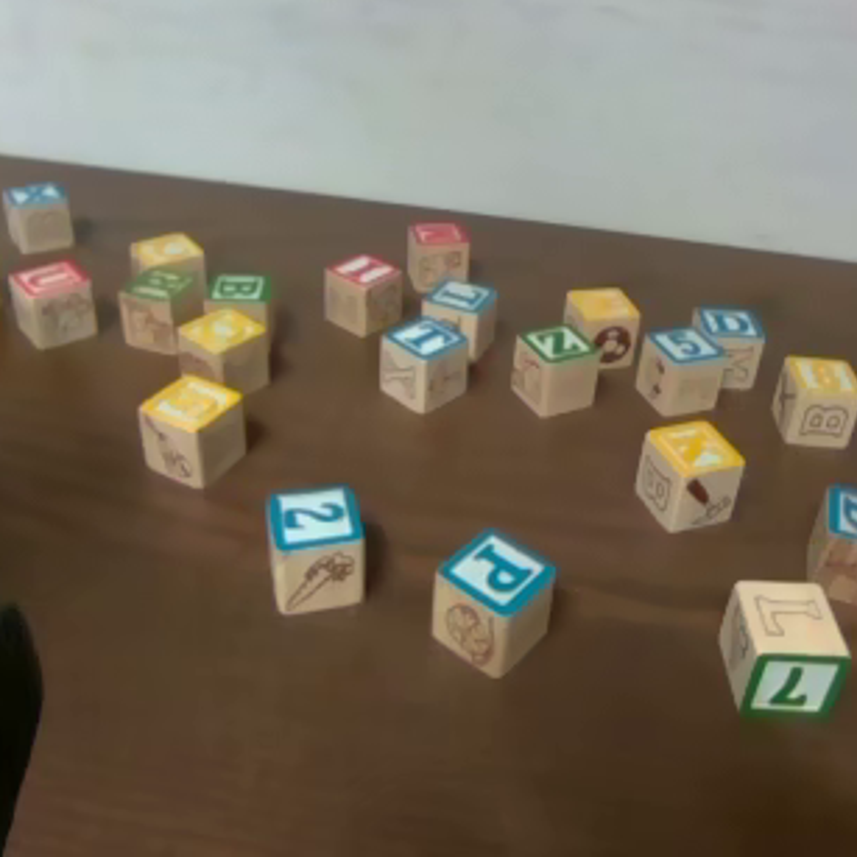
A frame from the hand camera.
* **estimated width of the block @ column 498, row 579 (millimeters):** 42
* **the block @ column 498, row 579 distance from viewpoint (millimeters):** 293
